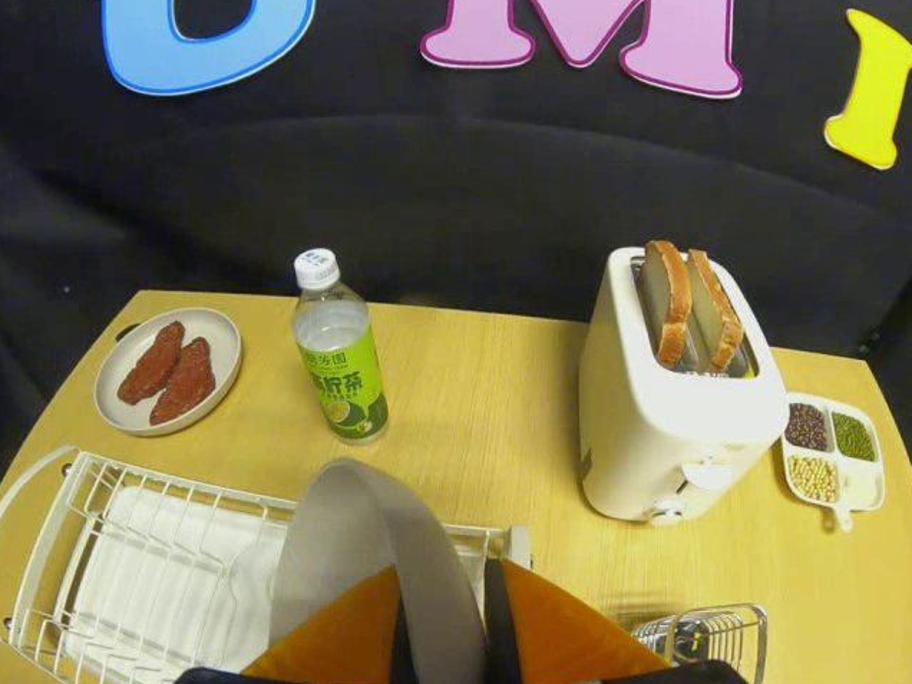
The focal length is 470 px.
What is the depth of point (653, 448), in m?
0.279
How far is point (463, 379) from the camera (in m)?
0.490
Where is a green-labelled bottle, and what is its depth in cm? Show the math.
Pixel: (339, 352)
Edges: (300, 352), (373, 337)
Span in the image = √((373 − 300)² + (352 − 337)²) = 75 px
True span ≈ 5.4 cm
Depth = focal length × true span ÷ span in the image = 470 × 5.4 ÷ 75 = 33.8 cm
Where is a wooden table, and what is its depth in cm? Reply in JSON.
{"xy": [504, 416], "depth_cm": 45.4}
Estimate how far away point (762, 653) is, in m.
0.199
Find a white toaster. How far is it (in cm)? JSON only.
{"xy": [661, 439], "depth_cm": 27.0}
